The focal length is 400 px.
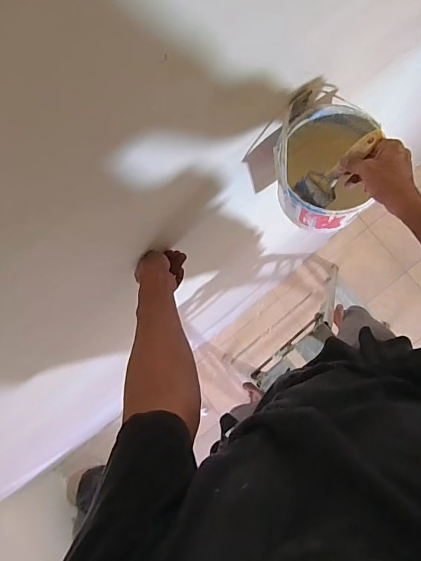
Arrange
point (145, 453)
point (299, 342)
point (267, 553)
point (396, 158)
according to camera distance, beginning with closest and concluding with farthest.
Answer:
1. point (267, 553)
2. point (145, 453)
3. point (396, 158)
4. point (299, 342)

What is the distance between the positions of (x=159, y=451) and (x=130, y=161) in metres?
0.312

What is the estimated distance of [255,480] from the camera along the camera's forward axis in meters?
0.329

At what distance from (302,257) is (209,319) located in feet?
2.408

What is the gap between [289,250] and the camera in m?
1.855

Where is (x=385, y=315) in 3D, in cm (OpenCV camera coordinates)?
(116.7, 22.7, 255.4)

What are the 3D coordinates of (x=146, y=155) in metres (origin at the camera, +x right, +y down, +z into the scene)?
(-0.073, -0.152, 0.488)

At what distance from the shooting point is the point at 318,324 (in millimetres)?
1093

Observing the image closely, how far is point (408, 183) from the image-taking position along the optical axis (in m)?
0.484

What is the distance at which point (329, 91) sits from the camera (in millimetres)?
609

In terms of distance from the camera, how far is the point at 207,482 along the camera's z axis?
1.187 feet

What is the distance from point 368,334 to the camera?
0.613m

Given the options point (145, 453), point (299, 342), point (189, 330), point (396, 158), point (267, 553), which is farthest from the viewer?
point (189, 330)

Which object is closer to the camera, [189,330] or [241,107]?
[241,107]

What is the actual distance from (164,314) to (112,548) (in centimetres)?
31.8

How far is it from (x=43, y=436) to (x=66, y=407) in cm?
14.1

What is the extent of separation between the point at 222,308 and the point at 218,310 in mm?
24

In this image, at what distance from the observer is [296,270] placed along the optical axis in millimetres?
2638

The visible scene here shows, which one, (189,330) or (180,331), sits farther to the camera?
(189,330)

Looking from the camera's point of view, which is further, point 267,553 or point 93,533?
point 93,533

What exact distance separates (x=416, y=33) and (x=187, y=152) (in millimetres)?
469

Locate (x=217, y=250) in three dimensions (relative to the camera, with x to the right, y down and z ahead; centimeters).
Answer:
(2.7, -9.4, 121.6)

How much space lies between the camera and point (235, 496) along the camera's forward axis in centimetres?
32.2
